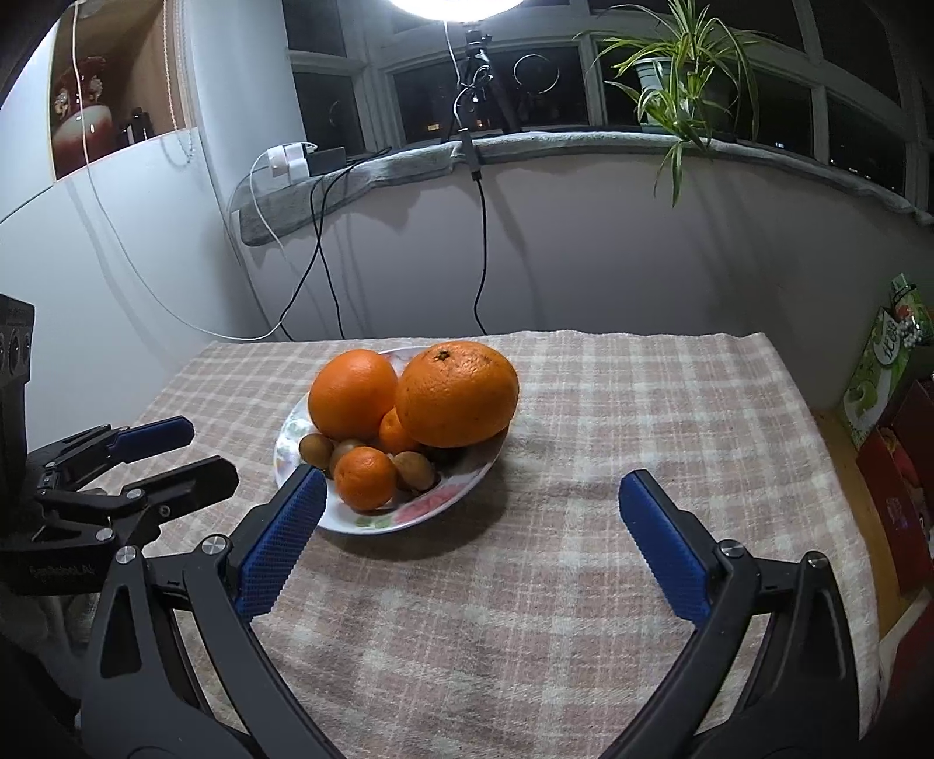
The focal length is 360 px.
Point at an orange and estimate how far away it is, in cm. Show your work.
Pixel: (459, 391)
Opposite edges: (396, 394), (518, 394)
Span in the image = 518 − 396 = 122 px
Actual span ≈ 7.0 cm
Distance from the camera = focal length × actual span / span in the image = 360 × 7.0 / 122 = 20.7 cm
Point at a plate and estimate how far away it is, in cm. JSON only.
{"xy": [403, 512], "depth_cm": 19.5}
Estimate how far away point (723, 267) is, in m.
0.391
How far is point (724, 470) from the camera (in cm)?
19.6
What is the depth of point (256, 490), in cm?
25.0
